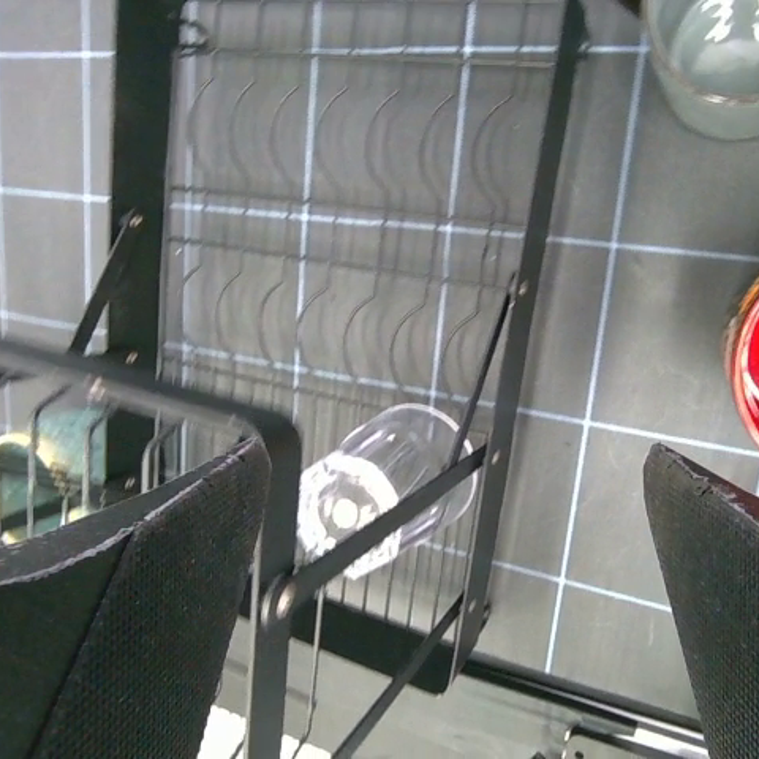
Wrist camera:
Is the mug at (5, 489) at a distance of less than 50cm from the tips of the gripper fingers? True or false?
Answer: True.
